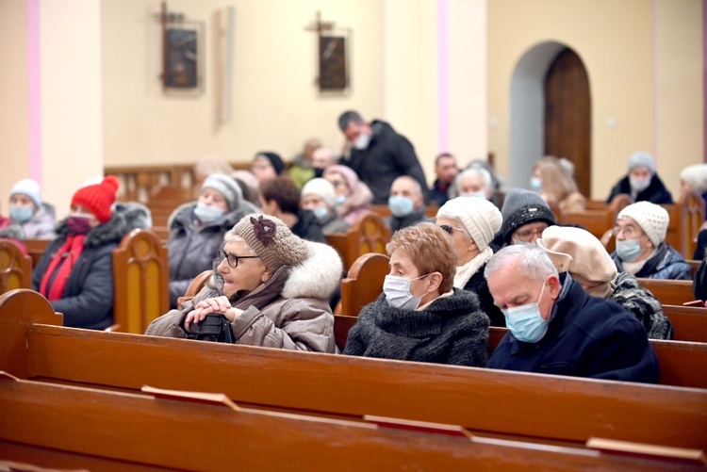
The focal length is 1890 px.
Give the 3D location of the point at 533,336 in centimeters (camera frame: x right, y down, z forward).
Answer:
(56, 31, 588)

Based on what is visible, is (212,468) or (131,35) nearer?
(212,468)

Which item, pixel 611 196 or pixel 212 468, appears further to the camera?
pixel 611 196

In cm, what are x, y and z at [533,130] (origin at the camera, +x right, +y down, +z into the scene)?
(267, -157, 2812)

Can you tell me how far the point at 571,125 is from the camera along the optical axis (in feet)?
89.8

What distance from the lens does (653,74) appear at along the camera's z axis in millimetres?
23461

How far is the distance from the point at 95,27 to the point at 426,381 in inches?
414

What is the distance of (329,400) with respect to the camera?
5504 millimetres

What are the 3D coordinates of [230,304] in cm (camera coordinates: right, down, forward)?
(-44, 25, 681)

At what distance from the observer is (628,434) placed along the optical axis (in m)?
4.72

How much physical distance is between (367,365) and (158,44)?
1785 centimetres

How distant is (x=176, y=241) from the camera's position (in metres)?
11.6

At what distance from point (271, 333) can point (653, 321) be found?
55.1 inches

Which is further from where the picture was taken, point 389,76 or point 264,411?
point 389,76

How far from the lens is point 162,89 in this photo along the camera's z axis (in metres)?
22.9

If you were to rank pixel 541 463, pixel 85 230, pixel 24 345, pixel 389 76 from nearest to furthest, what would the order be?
pixel 541 463
pixel 24 345
pixel 85 230
pixel 389 76

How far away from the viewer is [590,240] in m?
6.91

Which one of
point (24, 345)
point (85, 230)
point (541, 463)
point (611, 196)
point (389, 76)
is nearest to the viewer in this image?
point (541, 463)

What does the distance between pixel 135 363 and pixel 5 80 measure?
903 cm

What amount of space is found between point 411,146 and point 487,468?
1354 centimetres

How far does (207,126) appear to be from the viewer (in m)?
23.8

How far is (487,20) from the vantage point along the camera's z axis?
27282mm

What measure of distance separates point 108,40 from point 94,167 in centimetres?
675
